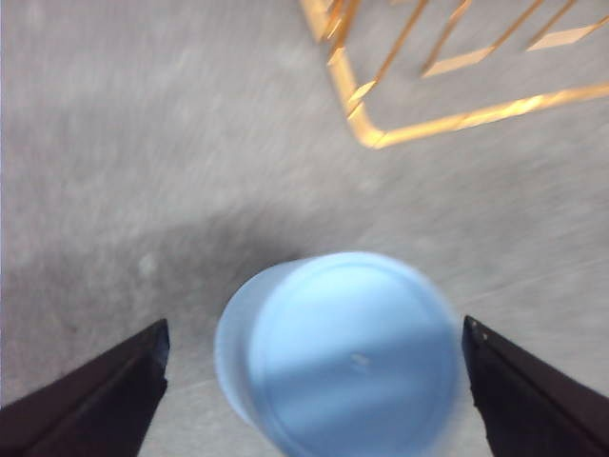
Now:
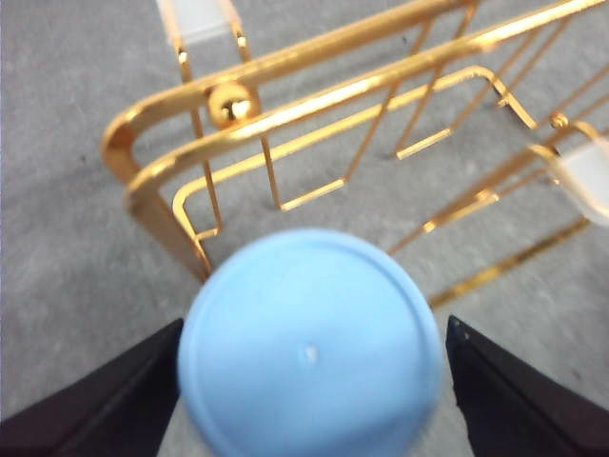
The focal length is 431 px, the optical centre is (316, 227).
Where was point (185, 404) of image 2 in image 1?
moved
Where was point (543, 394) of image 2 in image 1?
on the gripper
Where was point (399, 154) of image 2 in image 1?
out of view
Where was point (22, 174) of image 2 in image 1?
out of view
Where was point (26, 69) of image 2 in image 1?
out of view
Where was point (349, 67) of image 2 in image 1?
out of view
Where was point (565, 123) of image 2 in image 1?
out of view
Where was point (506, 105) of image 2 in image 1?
out of view
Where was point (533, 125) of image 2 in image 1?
out of view
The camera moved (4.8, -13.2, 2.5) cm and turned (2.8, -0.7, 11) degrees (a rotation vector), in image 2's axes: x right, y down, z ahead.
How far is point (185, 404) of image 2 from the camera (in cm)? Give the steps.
In image 1: it moved, so can't triangulate
Estimated depth ~ 9.5 cm
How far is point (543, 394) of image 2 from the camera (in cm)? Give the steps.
In image 1: it moves with the camera, so can't triangulate
Estimated depth ~ 8.4 cm
